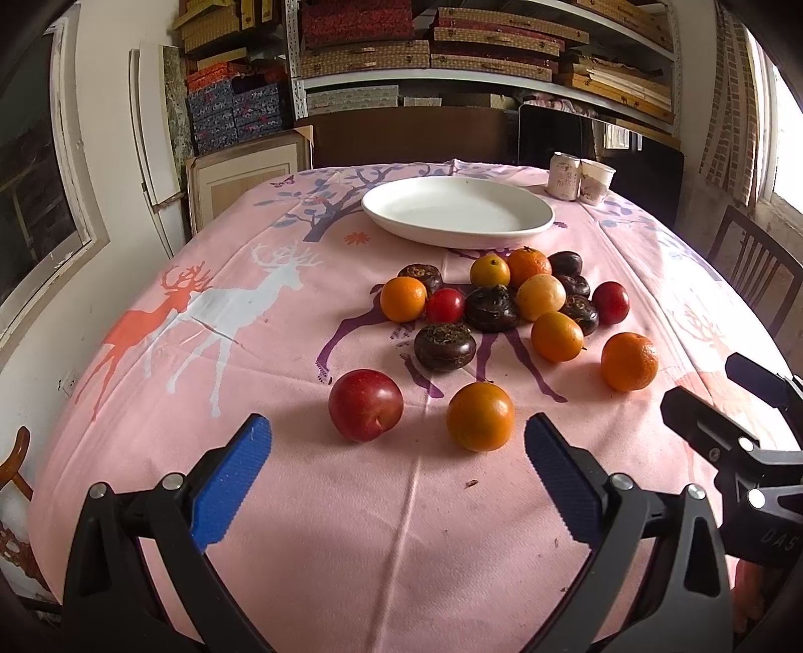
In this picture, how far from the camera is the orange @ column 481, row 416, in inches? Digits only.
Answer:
5.8
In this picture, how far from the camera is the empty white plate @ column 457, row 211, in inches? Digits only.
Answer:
16.3
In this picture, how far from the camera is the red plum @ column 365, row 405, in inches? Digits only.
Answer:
6.0
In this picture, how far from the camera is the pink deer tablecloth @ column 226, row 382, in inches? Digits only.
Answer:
8.1
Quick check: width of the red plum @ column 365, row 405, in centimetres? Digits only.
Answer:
4.0
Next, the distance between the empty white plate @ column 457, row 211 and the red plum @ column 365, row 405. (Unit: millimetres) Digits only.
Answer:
349
